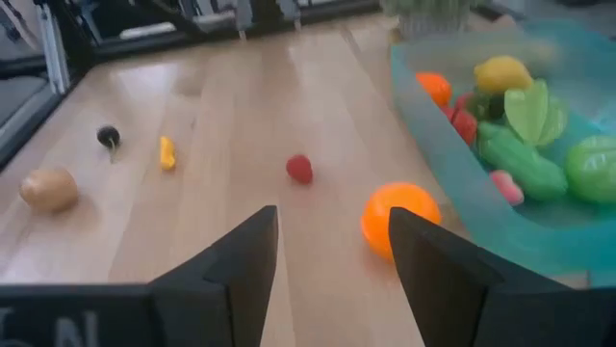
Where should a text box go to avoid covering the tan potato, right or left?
right
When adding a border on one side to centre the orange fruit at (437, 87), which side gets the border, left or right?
right
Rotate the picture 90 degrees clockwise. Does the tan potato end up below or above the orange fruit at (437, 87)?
above
